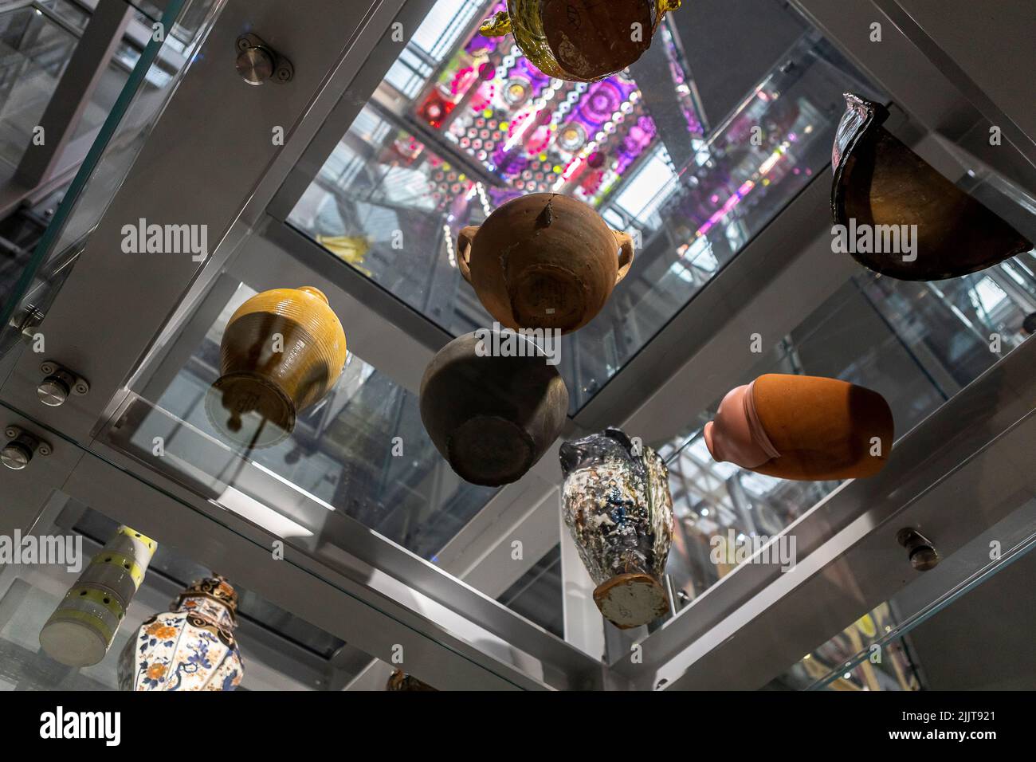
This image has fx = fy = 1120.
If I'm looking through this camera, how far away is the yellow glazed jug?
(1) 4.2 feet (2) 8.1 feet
(1) 4.2 feet
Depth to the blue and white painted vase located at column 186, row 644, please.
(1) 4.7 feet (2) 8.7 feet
(1) 4.7 feet
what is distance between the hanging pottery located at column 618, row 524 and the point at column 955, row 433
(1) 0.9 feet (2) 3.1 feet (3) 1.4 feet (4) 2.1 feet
(3) 1.4 feet
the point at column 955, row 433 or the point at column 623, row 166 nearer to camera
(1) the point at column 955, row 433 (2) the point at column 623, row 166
(1) the point at column 955, row 433
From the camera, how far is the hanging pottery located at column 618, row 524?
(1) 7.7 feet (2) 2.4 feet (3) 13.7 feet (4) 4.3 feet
(4) 4.3 feet
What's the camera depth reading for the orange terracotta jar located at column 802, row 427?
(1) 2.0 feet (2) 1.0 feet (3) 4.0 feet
(3) 4.0 feet
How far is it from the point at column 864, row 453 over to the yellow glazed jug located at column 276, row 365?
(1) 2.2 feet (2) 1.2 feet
(1) 2.2 feet
